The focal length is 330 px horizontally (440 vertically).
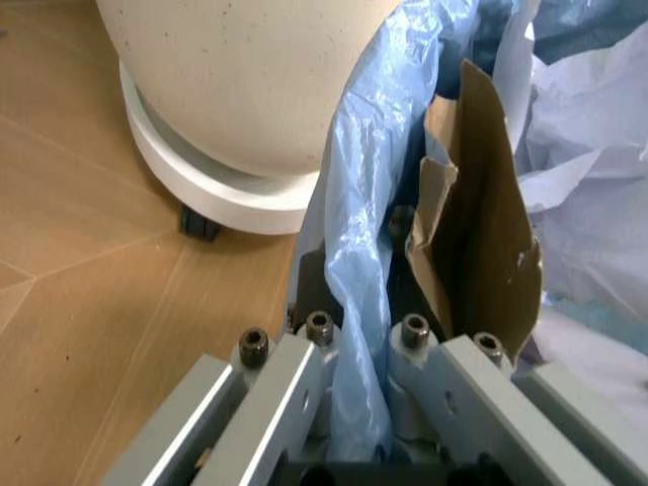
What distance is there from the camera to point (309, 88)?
272 mm

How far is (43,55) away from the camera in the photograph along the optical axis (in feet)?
1.69

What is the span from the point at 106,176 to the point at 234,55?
327mm

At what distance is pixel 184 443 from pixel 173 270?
41.8 centimetres

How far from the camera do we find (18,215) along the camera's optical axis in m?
0.42

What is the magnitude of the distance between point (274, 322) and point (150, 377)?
160 mm

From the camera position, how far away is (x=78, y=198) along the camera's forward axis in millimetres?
448

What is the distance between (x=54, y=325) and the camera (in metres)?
0.39

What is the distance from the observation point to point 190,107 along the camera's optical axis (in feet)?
1.00

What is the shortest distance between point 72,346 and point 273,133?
30.9 centimetres

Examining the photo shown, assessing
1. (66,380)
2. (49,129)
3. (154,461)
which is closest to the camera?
(154,461)

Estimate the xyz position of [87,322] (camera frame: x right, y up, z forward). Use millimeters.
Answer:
(-283, -71, 396)

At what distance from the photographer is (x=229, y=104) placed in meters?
0.29

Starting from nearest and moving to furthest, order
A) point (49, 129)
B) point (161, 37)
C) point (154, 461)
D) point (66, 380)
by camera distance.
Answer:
point (154, 461)
point (161, 37)
point (66, 380)
point (49, 129)

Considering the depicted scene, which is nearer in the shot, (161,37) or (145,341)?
(161,37)

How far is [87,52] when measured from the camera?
54.0cm

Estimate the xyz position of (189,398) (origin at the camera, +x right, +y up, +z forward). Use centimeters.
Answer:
(-2.9, -2.6, 7.2)

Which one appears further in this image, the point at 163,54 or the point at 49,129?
the point at 49,129

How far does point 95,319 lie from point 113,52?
358 mm

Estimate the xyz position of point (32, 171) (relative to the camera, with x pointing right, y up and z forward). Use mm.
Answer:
(-393, 74, 445)

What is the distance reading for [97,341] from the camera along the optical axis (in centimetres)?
39.1

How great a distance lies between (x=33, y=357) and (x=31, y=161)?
21.3cm
